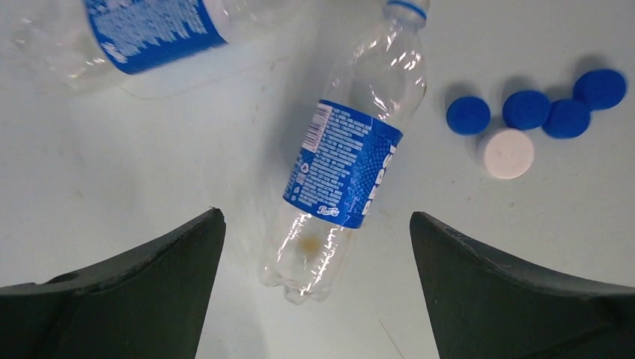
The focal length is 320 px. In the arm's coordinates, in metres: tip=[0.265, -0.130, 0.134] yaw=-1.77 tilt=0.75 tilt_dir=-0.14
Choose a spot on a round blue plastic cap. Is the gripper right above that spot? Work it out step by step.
Round blue plastic cap: pixel (600, 85)
Spot straight below the gripper: (321, 192)
Error right in the image ≈ 0.206 m
Error up in the image ≈ 0.075 m
Image right, in the arm's axes = (cos(yaw), sin(yaw)) = (cos(-1.77), sin(-1.77)) = (-0.198, -0.980)
Image up, in the arm's axes = (-sin(yaw), cos(yaw)) = (0.980, -0.198)
Move = error right * image right + error up * image up = 0.206 * (-0.198, -0.980) + 0.075 * (0.980, -0.198) = (0.033, -0.217) m
Goal = tip + move = (0.265, -0.130) + (0.033, -0.217) = (0.298, -0.347) m
Distance to move = sqrt(0.033^2 + (-0.217)^2) = 0.219 m
Lined up (within 0.02 m)? 0.219 >= 0.02, so no
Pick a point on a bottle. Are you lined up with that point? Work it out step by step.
Bottle: pixel (376, 85)
Spot straight below the gripper: (321, 192)
Error right in the image ≈ 0.039 m
Error up in the image ≈ 0.074 m
Image right, in the arm's axes = (cos(yaw), sin(yaw)) = (cos(-1.77), sin(-1.77)) = (-0.198, -0.980)
Image up, in the arm's axes = (-sin(yaw), cos(yaw)) = (0.980, -0.198)
Move = error right * image right + error up * image up = 0.039 * (-0.198, -0.980) + 0.074 * (0.980, -0.198) = (0.065, -0.053) m
Goal = tip + move = (0.265, -0.130) + (0.065, -0.053) = (0.330, -0.183) m
Distance to move = sqrt(0.065^2 + (-0.053)^2) = 0.084 m
Lined up (within 0.02 m)? 0.084 >= 0.02, so no
